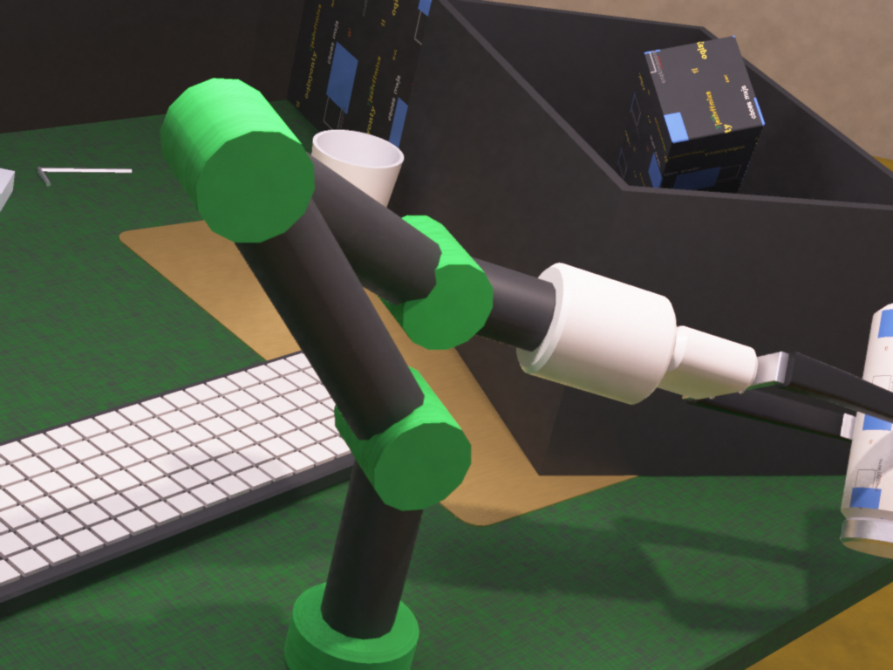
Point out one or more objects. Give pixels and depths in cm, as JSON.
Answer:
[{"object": "hex key", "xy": [78, 170], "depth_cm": 143.6}]

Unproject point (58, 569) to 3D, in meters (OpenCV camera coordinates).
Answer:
(-0.217, 0.131, 0.926)

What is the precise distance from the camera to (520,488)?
1.138m

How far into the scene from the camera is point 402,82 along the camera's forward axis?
149.7 cm

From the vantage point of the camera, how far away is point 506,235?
1.220 meters

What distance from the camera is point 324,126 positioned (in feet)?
5.372

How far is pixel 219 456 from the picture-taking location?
106.1cm

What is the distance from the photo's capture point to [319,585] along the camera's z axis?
3.061ft

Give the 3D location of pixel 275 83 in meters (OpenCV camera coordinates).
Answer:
(-0.194, -0.284, 1.871)

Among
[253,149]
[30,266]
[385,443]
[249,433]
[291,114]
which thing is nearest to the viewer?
[253,149]

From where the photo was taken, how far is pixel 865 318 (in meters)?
1.186

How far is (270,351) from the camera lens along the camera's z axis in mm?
1231

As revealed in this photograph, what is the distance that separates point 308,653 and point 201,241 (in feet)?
1.808

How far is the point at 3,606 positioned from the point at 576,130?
2.455ft

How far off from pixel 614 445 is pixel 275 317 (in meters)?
0.290

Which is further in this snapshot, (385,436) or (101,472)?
(101,472)

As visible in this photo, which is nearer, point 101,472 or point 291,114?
point 101,472

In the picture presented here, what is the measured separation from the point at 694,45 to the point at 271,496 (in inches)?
17.58
